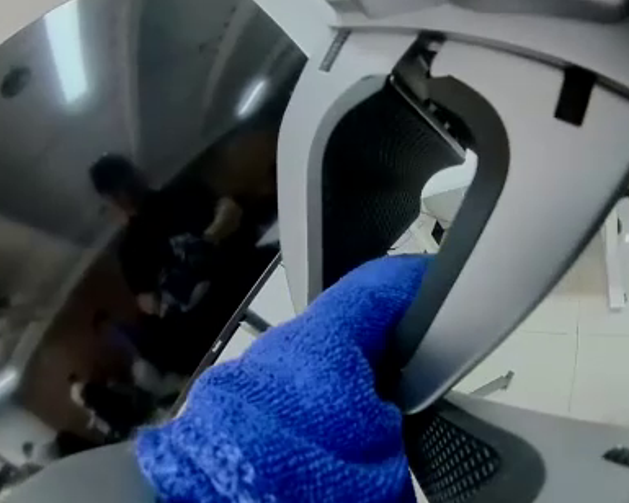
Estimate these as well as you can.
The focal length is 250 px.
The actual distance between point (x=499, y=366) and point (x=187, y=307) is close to 115.6 cm.
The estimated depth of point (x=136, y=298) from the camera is 32.3 cm.
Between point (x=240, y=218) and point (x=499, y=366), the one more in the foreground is point (x=240, y=218).
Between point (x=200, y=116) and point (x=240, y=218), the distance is 19.5 cm.
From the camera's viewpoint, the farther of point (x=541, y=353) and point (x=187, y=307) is point (x=541, y=353).
